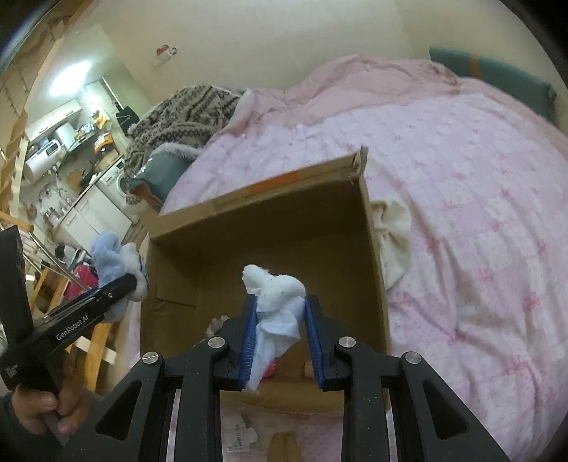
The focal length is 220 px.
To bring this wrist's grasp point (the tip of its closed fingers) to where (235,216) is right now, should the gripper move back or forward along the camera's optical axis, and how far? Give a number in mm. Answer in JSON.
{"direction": "forward", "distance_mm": 95}

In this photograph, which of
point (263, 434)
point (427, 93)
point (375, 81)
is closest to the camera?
point (263, 434)

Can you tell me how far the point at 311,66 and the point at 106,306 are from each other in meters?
1.692

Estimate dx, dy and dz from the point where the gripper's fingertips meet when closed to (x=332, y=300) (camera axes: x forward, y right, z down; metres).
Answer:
(0.111, 0.056, 0.025)

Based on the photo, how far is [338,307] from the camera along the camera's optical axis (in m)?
0.234

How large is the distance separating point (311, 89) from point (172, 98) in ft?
2.669

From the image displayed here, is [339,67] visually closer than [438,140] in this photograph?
No

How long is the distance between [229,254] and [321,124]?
0.650 metres

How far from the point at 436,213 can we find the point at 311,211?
21.1 cm

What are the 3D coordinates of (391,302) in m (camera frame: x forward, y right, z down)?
(0.238, 0.134, 0.069)

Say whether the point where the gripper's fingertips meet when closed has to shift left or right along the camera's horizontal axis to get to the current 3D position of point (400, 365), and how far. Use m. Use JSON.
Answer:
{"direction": "right", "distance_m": 0.042}

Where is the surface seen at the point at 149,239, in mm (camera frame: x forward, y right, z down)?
(270, -187, -10)

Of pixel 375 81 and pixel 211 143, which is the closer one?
pixel 211 143

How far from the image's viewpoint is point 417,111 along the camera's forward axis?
1.712 ft

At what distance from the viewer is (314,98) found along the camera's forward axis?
1.001 m

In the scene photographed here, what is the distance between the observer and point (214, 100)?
79.6 centimetres

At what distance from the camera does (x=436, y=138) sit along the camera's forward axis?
1.262ft

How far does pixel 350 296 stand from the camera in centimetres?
23.3

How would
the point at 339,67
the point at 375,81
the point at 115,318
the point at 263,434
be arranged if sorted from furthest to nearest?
the point at 339,67
the point at 375,81
the point at 263,434
the point at 115,318

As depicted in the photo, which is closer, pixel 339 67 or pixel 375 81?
pixel 375 81

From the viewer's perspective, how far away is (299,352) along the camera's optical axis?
23.4 cm

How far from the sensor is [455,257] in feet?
0.718

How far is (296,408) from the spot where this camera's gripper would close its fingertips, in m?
0.087

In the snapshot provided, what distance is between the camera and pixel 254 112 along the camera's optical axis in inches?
36.09

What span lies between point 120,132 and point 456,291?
359.6cm

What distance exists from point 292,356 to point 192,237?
0.195 meters

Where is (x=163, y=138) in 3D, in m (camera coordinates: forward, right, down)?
(0.598, -0.402, -0.366)
